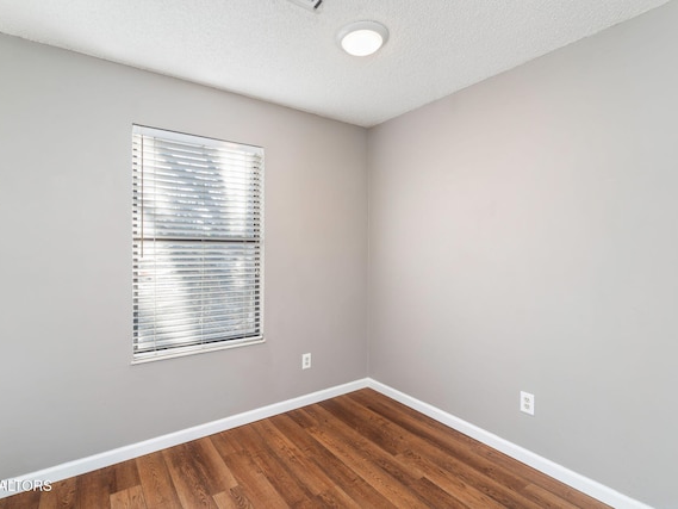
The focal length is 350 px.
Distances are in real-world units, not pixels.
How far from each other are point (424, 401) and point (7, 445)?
2.64 m

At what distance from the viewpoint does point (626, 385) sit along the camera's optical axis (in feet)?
5.94

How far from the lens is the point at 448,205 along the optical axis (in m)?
2.64

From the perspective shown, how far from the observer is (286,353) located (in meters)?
2.81

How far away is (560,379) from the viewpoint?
6.69ft

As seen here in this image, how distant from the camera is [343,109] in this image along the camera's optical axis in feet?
9.33

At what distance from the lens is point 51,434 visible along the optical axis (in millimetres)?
1886

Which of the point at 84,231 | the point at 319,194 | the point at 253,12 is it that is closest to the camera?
the point at 253,12

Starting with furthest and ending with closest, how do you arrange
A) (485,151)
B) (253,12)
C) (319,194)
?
(319,194) → (485,151) → (253,12)

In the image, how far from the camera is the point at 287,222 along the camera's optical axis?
2798 mm

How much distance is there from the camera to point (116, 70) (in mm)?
2070

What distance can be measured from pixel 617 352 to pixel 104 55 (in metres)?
3.25

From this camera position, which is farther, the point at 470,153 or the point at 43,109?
the point at 470,153

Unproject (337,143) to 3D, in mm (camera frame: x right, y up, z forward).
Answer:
(-15, 982, 3103)

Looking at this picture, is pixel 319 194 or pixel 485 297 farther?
pixel 319 194

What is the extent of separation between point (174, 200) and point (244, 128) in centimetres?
76

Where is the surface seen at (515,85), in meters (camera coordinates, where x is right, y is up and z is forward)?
(1.10, 1.06, 2.24)

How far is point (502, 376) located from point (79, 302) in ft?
8.64

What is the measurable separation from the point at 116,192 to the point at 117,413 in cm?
134

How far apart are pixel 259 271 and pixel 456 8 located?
2.02m

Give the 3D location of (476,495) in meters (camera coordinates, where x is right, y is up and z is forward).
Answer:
(0.72, -1.27, 1.88)

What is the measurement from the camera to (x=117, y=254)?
2.08 meters
